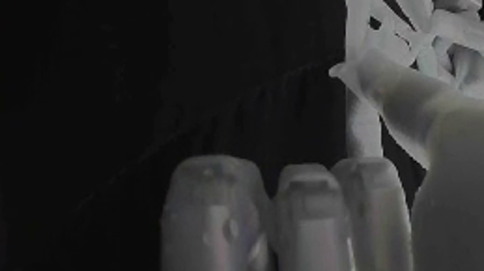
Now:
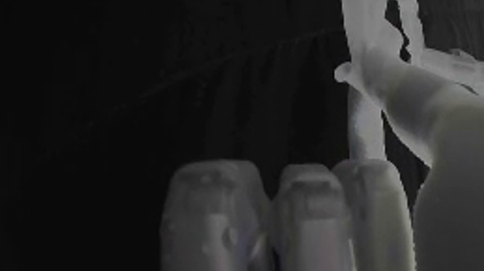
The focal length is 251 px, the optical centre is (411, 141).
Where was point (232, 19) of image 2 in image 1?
[221, 67]
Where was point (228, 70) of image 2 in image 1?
[223, 118]
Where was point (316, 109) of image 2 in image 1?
[313, 142]
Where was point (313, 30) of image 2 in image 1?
[301, 65]
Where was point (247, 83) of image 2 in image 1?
[243, 128]
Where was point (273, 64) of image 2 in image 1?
[266, 105]
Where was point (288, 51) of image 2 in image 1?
[279, 90]
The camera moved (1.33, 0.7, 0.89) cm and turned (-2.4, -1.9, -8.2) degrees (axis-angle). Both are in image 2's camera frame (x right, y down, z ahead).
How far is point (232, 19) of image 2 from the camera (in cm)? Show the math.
In image 1: (221, 67)
Lens distortion: too large to triangulate
Depth by eye ≈ 36.4 cm
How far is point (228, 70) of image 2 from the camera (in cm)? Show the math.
In image 1: (223, 118)
Lens distortion: too large to triangulate
Depth by eye ≈ 36.9 cm
